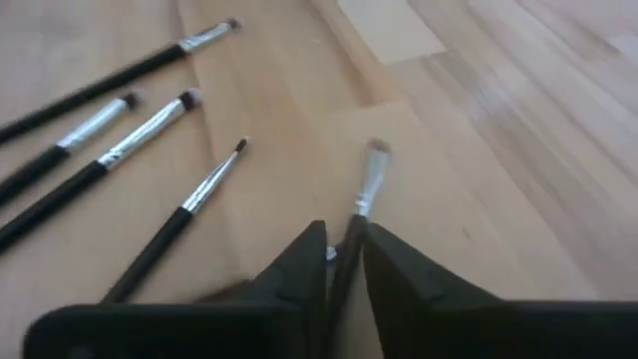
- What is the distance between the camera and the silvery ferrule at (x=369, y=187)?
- 10.7 centimeters
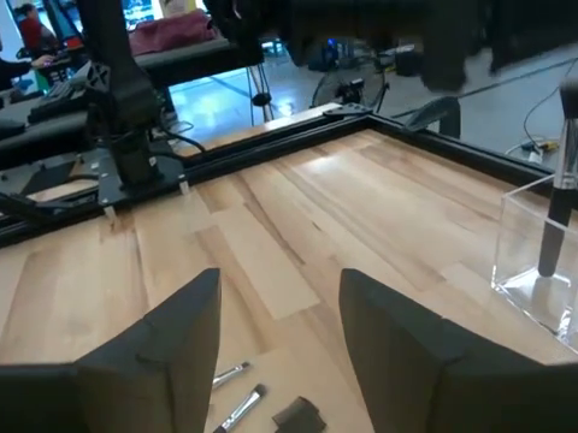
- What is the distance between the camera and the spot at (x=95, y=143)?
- 50.1 centimeters
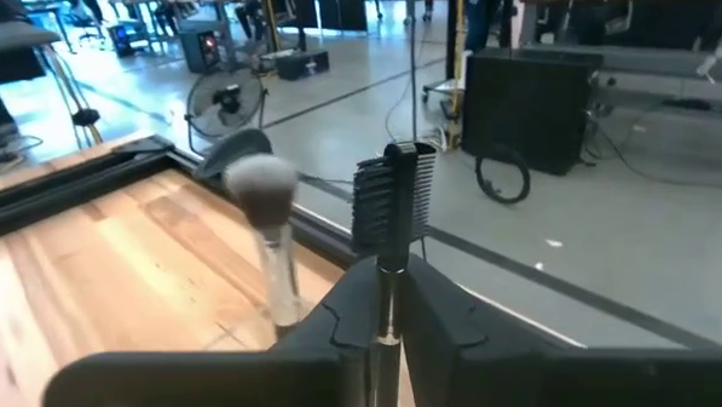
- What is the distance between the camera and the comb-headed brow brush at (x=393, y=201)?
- 9.3 centimeters
